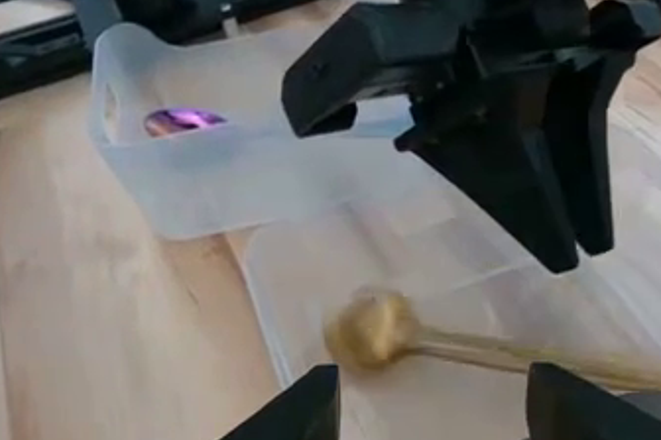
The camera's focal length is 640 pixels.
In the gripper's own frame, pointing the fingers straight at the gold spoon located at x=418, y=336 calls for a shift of 0.3 inches to the right and 3.6 inches down.
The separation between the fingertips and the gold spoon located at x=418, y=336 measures 8.8 inches.
